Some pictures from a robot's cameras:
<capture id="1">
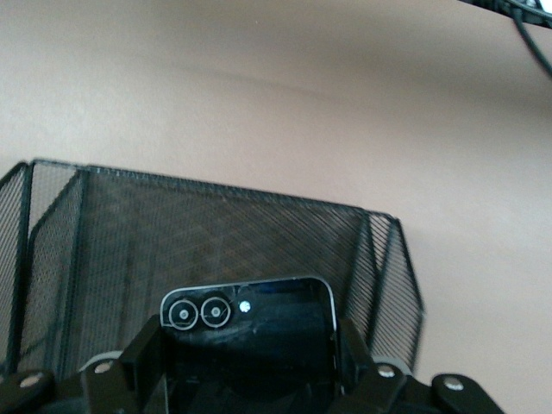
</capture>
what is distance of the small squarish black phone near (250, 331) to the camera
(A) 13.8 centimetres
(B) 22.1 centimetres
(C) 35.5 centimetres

A

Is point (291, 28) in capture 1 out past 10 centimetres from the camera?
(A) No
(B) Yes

B

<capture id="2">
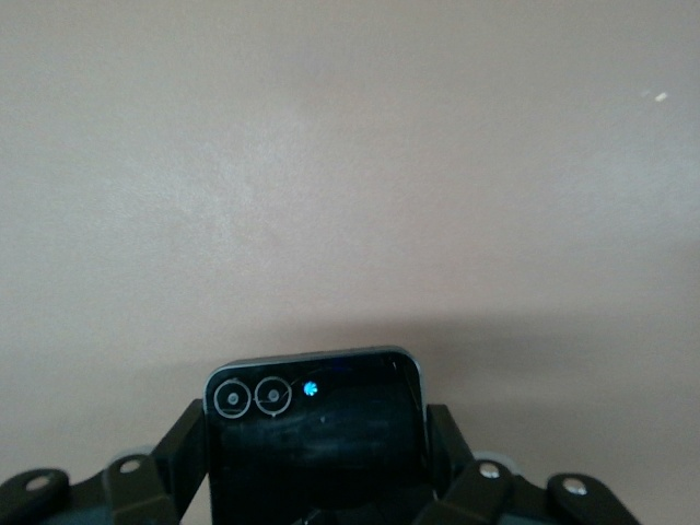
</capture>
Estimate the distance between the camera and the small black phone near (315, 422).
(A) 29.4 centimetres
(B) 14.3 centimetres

B

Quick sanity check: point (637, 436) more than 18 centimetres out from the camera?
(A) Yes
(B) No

A

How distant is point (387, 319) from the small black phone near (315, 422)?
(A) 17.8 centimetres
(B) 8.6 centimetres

B

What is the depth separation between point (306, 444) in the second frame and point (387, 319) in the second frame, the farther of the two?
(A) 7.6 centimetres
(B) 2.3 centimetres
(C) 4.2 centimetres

A

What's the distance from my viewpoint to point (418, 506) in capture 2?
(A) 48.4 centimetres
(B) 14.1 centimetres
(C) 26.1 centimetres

B

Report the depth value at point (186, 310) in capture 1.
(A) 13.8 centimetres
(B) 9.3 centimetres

A

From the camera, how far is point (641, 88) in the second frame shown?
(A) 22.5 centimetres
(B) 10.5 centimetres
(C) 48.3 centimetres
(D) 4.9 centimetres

A

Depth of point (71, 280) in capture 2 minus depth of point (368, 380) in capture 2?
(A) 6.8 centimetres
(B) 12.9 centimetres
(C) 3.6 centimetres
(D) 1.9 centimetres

A

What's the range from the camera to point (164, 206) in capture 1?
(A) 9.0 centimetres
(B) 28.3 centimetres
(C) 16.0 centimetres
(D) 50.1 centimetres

B

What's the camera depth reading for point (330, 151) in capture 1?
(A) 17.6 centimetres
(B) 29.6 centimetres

B

